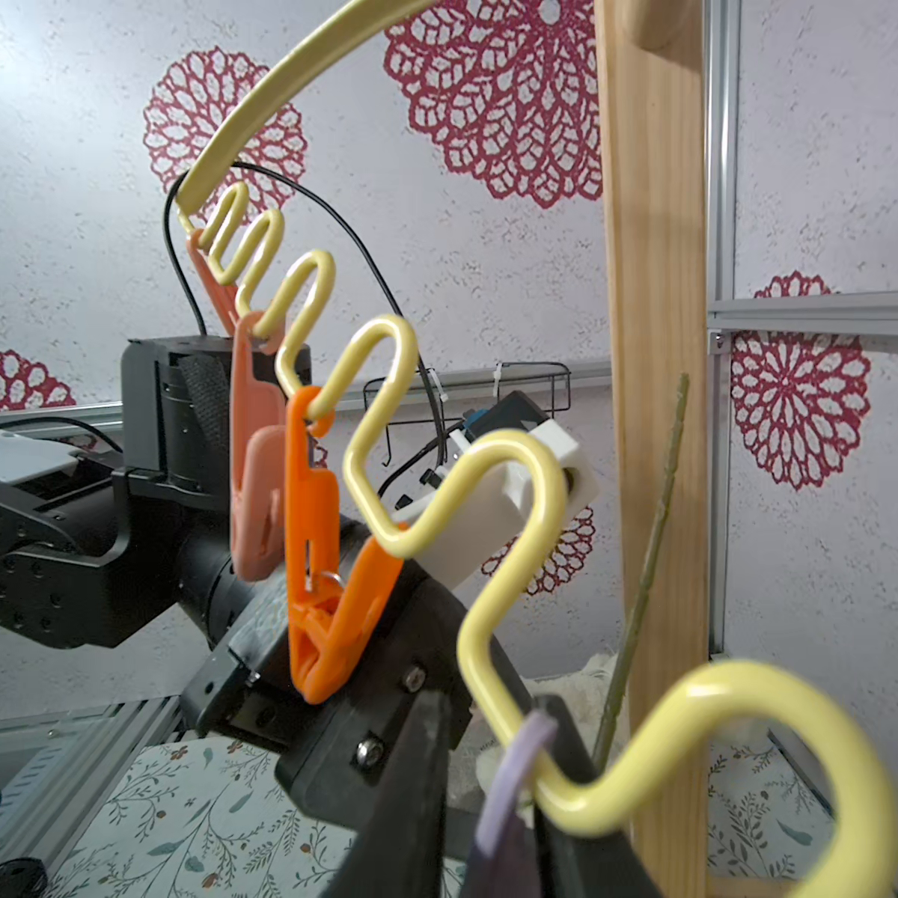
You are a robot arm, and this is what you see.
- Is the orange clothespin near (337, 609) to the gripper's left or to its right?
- left
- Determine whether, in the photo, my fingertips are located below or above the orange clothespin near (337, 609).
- below
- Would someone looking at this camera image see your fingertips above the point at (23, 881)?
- yes
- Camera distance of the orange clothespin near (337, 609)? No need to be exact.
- approx. 0.13 metres
